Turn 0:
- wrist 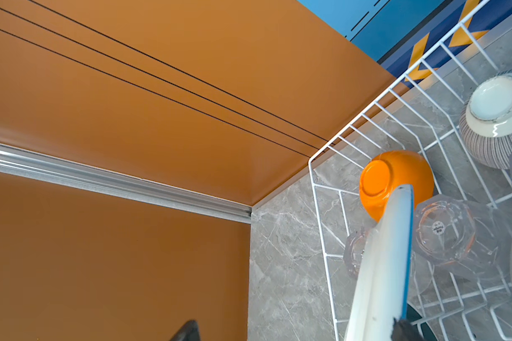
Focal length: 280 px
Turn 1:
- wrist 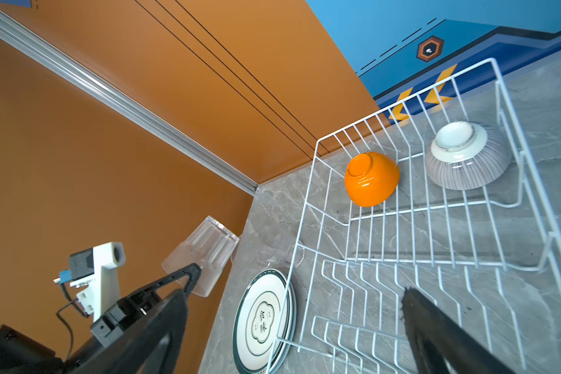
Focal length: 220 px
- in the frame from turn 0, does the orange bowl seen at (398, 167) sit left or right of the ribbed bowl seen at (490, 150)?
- left
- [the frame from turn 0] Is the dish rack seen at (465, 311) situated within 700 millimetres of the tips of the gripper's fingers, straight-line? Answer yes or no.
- yes
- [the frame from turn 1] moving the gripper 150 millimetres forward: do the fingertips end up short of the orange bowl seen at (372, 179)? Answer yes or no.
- yes
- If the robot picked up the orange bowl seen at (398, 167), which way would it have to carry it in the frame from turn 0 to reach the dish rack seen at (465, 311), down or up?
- down
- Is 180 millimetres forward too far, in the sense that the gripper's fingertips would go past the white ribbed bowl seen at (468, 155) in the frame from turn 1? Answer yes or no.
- no
